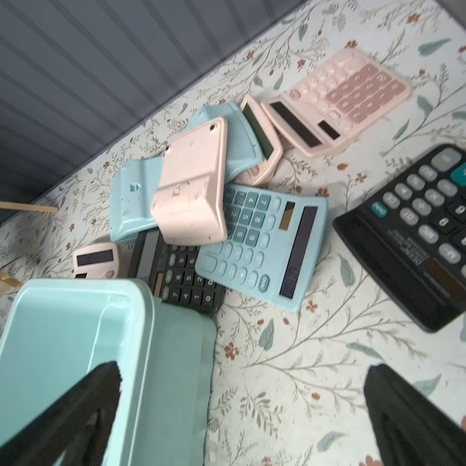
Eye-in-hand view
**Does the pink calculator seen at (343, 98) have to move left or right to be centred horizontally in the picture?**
Left

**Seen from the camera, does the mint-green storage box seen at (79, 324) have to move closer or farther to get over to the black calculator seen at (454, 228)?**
Closer

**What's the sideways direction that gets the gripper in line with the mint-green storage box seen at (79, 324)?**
Left

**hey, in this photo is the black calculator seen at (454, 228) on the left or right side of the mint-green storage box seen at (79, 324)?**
Right

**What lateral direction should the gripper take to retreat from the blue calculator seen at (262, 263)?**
Left

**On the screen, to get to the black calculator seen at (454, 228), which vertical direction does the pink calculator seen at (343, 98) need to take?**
Down

